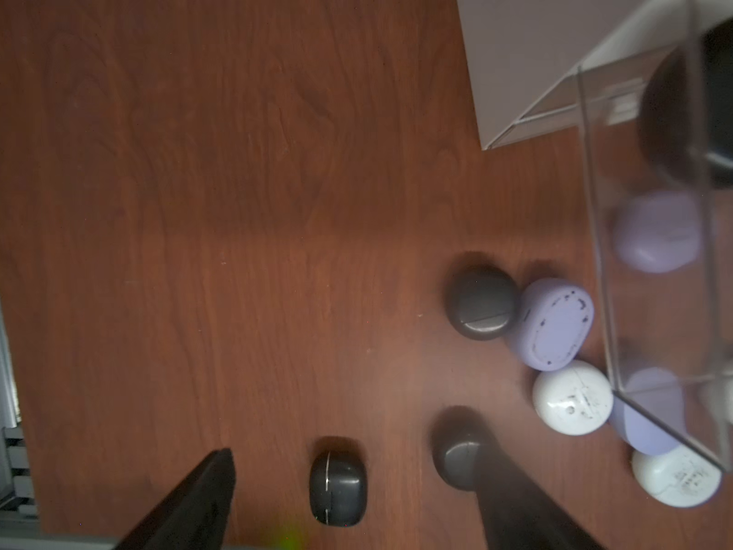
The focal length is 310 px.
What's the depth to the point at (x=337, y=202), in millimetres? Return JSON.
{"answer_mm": 225}
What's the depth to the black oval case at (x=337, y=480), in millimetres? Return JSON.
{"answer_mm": 229}
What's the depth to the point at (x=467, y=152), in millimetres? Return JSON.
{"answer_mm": 217}
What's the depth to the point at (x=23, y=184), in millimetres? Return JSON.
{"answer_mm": 237}
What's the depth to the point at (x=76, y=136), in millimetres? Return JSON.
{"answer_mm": 231}
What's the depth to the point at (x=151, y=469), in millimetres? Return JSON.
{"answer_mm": 261}
